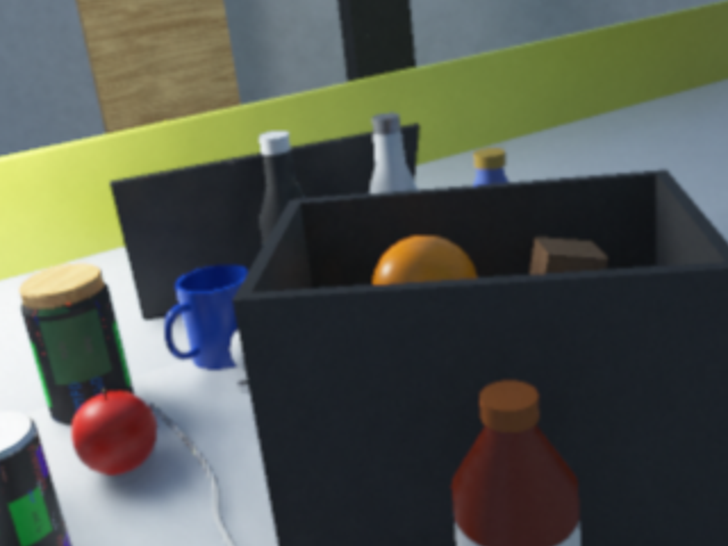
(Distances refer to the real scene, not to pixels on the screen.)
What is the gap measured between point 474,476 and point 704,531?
0.193 meters

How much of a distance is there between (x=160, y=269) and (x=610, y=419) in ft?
2.051

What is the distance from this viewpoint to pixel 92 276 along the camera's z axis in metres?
0.808

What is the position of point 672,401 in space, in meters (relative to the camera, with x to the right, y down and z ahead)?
(0.185, 0.077, 0.516)

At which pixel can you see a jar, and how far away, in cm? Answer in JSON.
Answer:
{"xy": [73, 337], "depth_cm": 79.3}

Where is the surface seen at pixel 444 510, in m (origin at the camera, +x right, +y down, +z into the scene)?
(0.053, 0.157, 0.564)

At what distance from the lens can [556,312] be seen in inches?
19.74

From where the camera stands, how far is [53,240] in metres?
1.278

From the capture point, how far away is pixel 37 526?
604mm

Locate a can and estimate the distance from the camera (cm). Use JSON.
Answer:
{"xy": [7, 503], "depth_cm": 58.5}

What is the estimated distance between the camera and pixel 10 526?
59.1cm

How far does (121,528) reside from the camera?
68.0 centimetres

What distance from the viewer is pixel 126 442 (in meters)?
0.719

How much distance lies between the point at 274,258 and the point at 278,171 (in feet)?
1.033

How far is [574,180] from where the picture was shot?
0.663 meters
